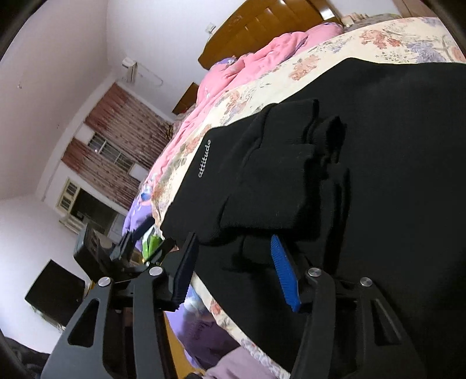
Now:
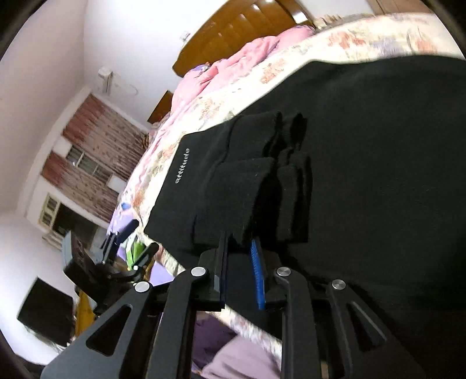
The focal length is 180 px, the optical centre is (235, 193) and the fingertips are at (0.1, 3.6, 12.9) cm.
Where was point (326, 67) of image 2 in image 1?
[364, 65]
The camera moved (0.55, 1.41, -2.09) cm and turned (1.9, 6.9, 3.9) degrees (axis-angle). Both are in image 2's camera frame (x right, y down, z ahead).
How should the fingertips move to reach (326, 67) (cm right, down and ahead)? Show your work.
In image 1: (364, 65)
Lens distortion: too large to triangulate
Depth by eye ≈ 15.8 cm
Right of the camera ≈ 11.1 cm
Down from the camera ≈ -15.3 cm
Offset = (right, down, depth) - fingertips = (11.1, -15.3, 15.8) - (0.1, 3.6, 12.9) = (11.0, -18.9, 2.9) cm
Between the fingers? no
